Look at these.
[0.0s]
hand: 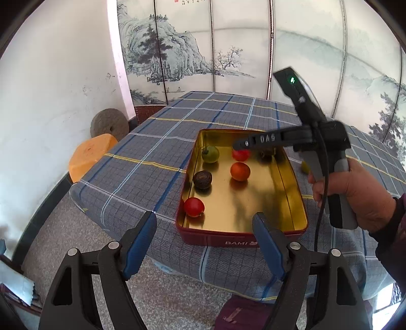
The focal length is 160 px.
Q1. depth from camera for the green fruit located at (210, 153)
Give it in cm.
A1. It's about 30.6 cm away.

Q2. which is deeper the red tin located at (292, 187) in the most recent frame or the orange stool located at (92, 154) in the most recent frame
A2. The orange stool is further.

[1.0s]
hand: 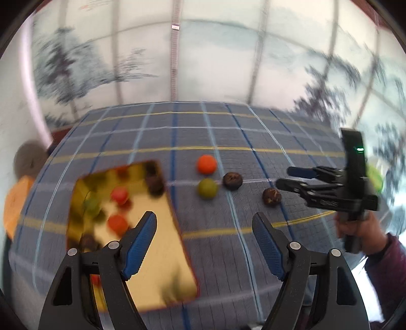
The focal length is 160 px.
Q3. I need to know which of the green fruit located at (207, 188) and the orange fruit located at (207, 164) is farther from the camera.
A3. The orange fruit, it's more distant.

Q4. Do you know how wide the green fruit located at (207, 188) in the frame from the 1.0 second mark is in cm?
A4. Looks like 3.9 cm.

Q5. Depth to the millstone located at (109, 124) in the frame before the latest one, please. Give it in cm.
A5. It's 135.4 cm away.

